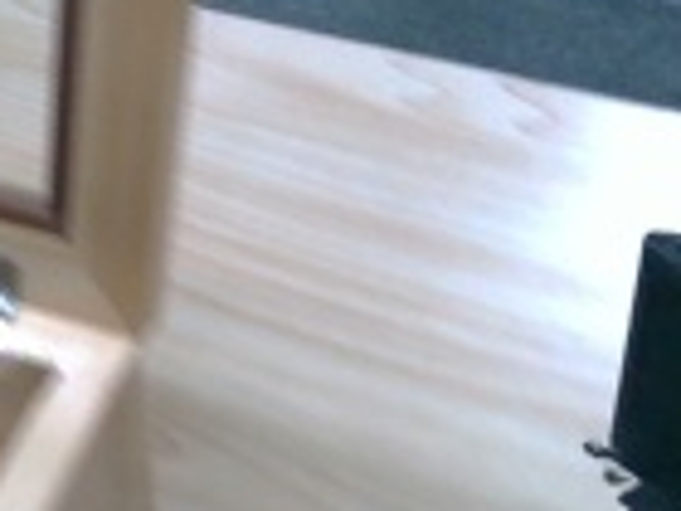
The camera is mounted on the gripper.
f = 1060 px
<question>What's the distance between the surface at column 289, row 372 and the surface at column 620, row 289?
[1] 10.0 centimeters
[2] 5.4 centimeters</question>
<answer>1</answer>
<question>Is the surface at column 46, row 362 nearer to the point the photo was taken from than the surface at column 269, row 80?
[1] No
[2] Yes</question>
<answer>2</answer>
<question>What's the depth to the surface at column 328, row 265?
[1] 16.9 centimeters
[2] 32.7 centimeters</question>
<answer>2</answer>
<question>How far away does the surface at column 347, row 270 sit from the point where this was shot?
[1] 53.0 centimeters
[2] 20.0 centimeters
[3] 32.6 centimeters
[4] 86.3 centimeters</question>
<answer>3</answer>
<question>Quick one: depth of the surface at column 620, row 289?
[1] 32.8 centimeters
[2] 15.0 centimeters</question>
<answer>1</answer>
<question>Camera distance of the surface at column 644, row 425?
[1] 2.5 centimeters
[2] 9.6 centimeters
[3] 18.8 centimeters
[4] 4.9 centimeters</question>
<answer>2</answer>
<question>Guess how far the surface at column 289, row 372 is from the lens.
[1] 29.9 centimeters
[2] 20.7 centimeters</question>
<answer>1</answer>
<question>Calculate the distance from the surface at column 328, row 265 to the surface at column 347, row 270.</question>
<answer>0.6 centimeters</answer>
